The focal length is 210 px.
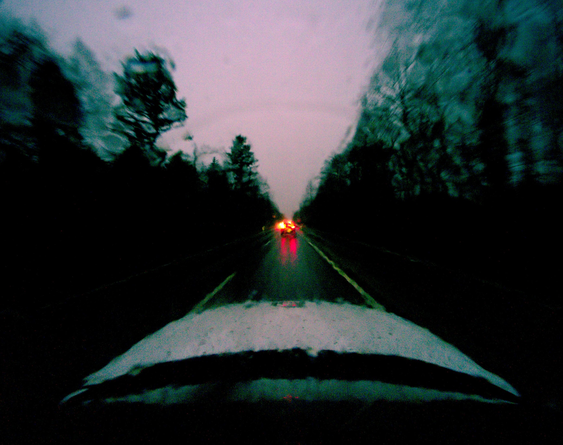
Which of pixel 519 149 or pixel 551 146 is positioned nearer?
pixel 551 146

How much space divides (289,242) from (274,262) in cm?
1560

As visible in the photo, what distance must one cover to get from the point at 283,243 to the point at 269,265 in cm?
1589

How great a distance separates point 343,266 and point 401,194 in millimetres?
13455

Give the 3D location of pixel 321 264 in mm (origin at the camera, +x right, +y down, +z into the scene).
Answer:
(1304, 1552, 7677)

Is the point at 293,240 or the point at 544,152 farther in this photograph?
the point at 293,240

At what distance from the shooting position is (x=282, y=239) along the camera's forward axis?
23.5 meters

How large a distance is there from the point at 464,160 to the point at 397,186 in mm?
6782

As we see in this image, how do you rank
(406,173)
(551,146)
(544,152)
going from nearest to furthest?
(551,146), (544,152), (406,173)

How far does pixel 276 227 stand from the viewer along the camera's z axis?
2356 cm

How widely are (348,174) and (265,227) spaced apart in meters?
25.7

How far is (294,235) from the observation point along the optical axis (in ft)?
77.0

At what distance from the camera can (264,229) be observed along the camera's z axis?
49.7 meters

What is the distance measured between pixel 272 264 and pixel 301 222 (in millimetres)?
42028

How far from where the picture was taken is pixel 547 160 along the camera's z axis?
7.79m

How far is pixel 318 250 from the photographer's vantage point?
37.1 feet

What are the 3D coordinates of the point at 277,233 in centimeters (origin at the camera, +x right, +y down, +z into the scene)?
(-88, 137, 2353)

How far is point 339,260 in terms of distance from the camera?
28.4ft

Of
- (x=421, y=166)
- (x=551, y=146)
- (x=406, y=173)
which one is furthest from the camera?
(x=406, y=173)

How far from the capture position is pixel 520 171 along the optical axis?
969 centimetres

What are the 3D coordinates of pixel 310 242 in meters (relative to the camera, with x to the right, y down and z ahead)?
(1.97, 1.62, 16.31)

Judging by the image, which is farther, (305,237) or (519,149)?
(305,237)

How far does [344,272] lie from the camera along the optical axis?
658 cm
